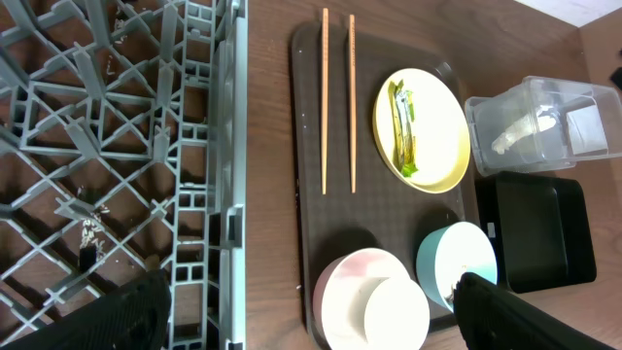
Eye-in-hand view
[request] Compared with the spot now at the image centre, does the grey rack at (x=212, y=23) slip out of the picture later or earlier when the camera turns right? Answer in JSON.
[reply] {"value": "earlier"}
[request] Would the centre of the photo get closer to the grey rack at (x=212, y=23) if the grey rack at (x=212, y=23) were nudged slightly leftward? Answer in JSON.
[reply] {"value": "no"}
